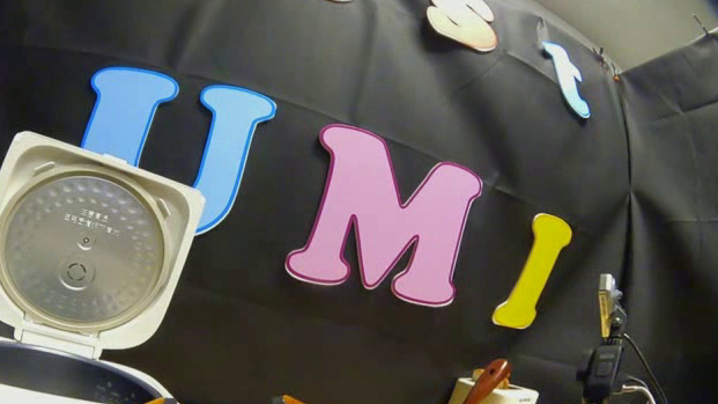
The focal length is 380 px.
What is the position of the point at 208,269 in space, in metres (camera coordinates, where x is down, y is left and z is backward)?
(0.124, 0.240, -0.551)

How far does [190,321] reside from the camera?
0.538 m

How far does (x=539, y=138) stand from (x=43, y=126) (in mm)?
1053

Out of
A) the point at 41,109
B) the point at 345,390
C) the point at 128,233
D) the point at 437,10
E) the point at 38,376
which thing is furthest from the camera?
the point at 437,10

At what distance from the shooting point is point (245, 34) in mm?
624

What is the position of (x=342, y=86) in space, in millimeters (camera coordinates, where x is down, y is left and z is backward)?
(-245, 18, -670)

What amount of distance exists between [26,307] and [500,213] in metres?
0.828

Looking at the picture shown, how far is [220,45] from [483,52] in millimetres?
606

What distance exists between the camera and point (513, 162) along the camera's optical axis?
785 mm

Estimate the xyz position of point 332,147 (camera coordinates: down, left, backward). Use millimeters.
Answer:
(-107, 43, -642)

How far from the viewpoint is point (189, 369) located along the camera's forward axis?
20.87 inches

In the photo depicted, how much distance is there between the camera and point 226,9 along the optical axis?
62.1 centimetres

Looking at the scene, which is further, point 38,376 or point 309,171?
point 309,171

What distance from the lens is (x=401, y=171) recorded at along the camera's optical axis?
0.683 meters

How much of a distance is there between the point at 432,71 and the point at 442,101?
80 mm

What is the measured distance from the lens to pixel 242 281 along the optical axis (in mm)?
571

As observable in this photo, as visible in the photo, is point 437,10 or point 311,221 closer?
point 311,221

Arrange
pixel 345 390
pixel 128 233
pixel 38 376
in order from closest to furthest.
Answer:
pixel 38 376, pixel 128 233, pixel 345 390

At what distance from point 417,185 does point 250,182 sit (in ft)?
1.007

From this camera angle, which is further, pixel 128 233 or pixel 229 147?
pixel 229 147

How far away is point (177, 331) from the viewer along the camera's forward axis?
528mm

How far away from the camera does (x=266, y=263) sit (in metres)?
0.586

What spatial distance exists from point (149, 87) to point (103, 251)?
371 millimetres
